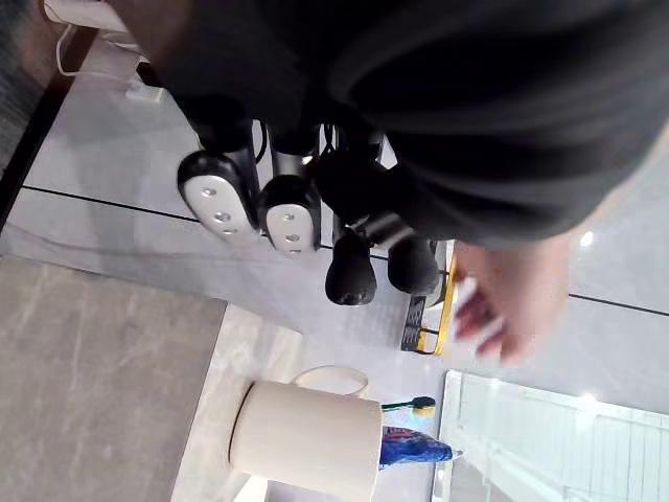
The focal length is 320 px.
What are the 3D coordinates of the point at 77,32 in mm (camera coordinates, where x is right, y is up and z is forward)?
(-698, 599, 811)

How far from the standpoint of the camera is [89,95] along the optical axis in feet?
2.590

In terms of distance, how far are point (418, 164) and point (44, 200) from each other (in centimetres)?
97.4

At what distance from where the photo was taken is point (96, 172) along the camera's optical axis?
2.443 feet

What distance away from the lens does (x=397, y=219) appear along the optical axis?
8.5 centimetres

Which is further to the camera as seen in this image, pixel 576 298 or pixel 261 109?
pixel 576 298

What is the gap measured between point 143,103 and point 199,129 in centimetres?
92.8

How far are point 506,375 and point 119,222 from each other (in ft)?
3.019

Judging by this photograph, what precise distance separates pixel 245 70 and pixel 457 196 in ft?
0.159

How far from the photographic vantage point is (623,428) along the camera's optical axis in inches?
25.82

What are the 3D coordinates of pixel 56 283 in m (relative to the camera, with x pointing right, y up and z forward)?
(-0.168, -0.013, 0.184)

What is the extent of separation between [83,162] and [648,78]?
3.251ft

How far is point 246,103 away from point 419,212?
0.047 meters

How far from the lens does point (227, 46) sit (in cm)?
5.7

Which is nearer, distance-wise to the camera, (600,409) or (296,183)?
(296,183)

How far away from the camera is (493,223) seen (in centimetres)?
6.6

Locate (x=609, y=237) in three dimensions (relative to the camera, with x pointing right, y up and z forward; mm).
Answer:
(630, 56, 750)

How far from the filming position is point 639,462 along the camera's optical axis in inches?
25.17

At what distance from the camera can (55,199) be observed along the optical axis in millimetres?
724

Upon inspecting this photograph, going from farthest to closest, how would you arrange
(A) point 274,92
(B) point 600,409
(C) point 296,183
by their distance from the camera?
1. (B) point 600,409
2. (C) point 296,183
3. (A) point 274,92

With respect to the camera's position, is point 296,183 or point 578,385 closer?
point 296,183

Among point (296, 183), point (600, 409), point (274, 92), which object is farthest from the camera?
point (600, 409)

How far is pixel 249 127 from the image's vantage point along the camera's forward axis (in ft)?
0.274
